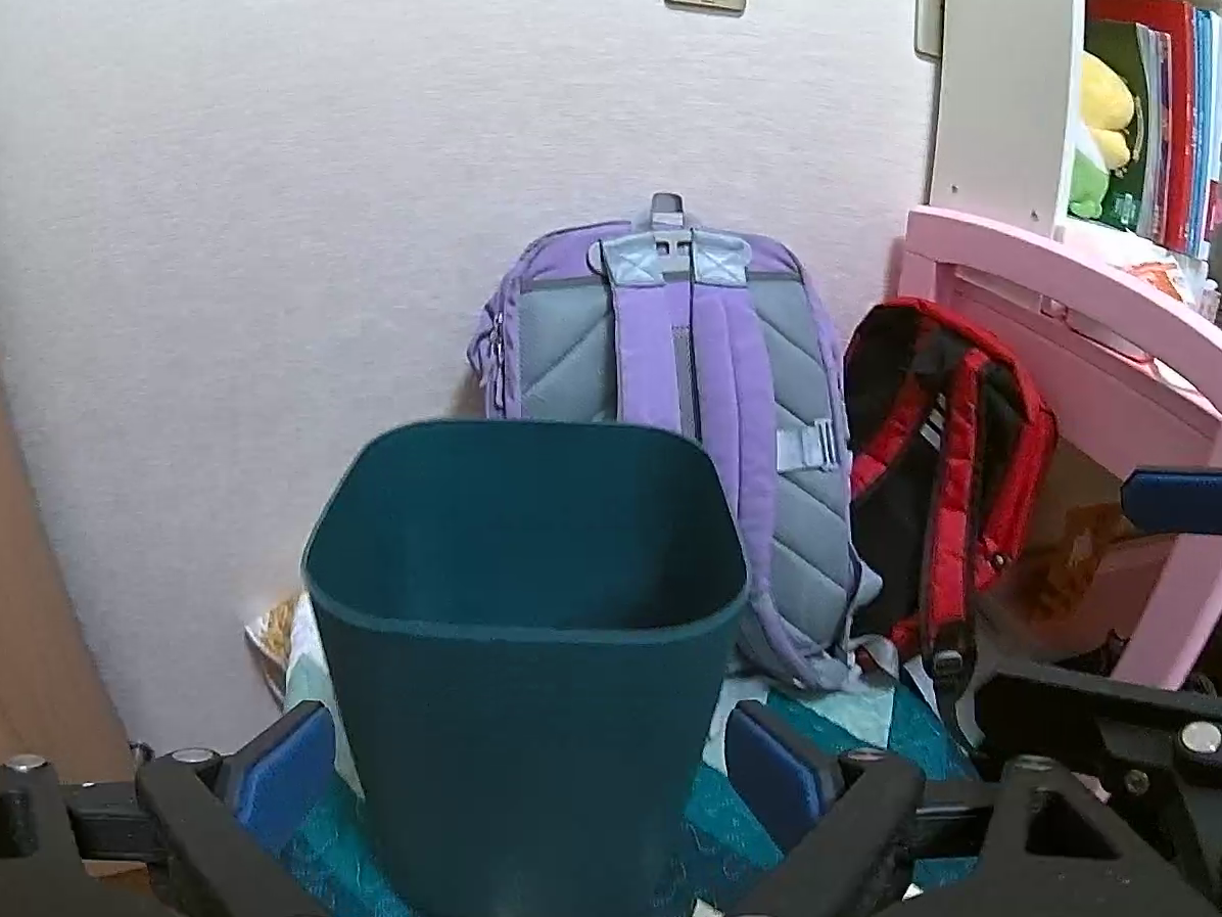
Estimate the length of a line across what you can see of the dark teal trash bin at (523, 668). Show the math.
Actual span: about 18.8 cm
Edges: (331, 672), (723, 678)
Apparent span = sqrt((723 - 331)^2 + (678 - 672)^2) = 392 px
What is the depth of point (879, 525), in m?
0.70
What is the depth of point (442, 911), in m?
0.48
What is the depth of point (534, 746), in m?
0.36
